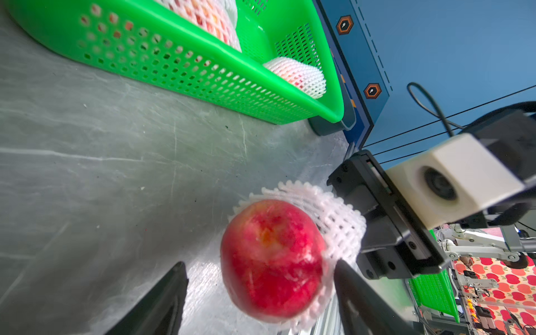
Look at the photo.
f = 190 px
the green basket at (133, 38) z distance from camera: 12.1 centimetres
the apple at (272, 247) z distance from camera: 8.9 centimetres
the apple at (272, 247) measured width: 5.1 centimetres
